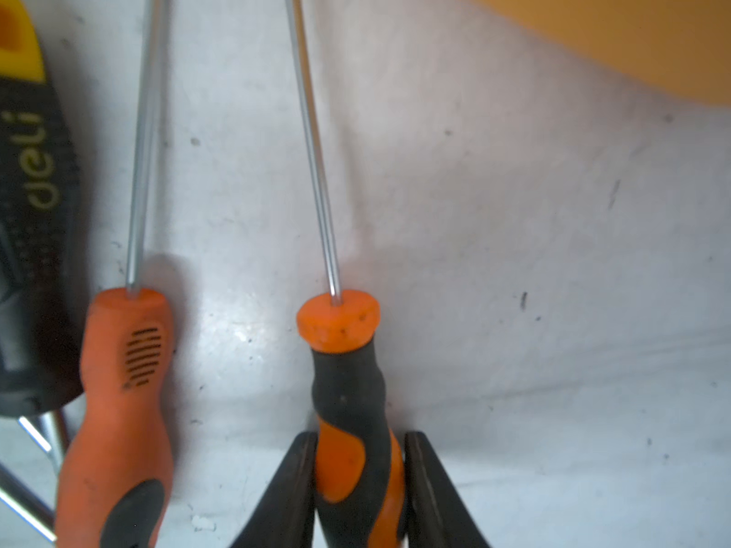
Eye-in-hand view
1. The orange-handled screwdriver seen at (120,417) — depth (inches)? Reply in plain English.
3.0 inches from the camera.
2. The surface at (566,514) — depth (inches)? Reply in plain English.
4.1 inches from the camera.
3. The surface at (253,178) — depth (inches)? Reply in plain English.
2.8 inches from the camera.
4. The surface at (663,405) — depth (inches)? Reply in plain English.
3.6 inches from the camera.
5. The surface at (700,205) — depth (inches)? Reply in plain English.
2.9 inches from the camera.
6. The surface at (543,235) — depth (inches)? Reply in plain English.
3.0 inches from the camera.
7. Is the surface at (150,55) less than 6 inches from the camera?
yes
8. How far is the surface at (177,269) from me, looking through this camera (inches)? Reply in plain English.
Somewhere near 3.1 inches.
